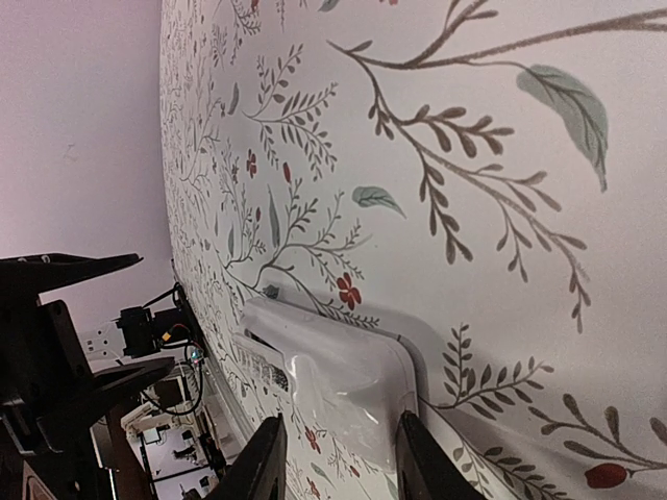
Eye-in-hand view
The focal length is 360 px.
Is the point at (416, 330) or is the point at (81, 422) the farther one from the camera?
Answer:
the point at (81, 422)
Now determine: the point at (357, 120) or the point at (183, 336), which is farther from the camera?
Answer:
Farther: the point at (183, 336)
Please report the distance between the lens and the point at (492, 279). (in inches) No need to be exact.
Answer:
Estimated at 3 in.
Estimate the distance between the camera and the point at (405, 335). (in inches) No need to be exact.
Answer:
4 in, roughly.
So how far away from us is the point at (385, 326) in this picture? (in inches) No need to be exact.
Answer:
The depth is 5 in.
